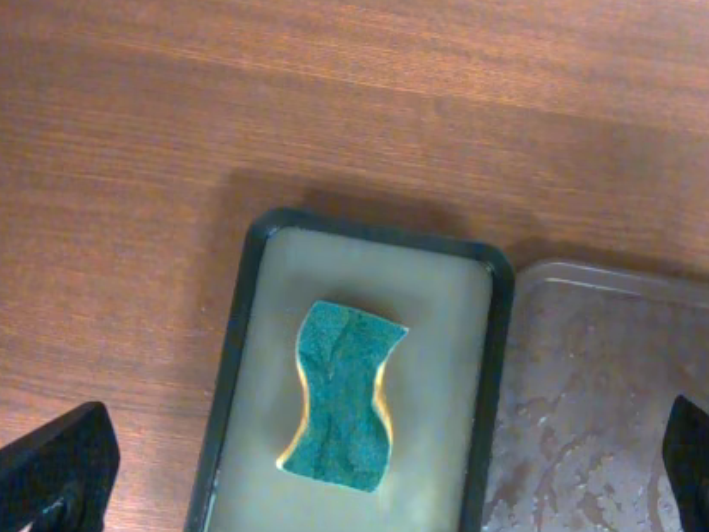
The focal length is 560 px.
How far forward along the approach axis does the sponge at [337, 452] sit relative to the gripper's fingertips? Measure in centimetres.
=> 19.7 cm.
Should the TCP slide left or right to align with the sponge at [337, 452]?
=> Left.
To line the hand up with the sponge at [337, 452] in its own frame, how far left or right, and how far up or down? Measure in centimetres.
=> Left 3.8 cm; down 22.1 cm.
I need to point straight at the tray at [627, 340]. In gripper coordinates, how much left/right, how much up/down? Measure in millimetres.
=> Right 179 mm; down 189 mm.
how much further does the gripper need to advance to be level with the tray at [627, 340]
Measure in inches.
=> 10.9 in.
